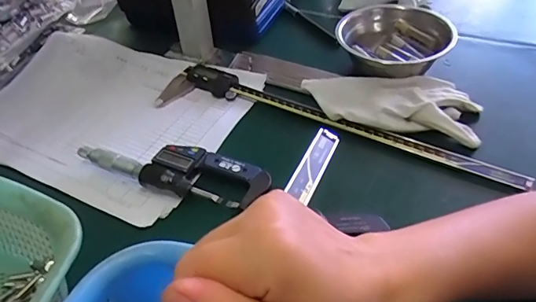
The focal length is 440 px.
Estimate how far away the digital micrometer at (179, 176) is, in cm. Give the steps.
Opposite edges: (80, 147), (268, 189)
Real span ≈ 18.2 cm
Span in pixels = √((268 - 80)² + (189 - 147)²) = 193 px
Depth = focal length · real span / span in pixels = 440 · 18.2 / 193 = 41.5 cm
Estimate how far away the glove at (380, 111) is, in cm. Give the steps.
Opposite edges: (301, 81), (460, 114)
Real span ≈ 17.1 cm
Span in pixels = √((460 - 301)² + (114 - 81)²) = 162 px
Depth = focal length · real span / span in pixels = 440 · 17.1 / 162 = 46.4 cm
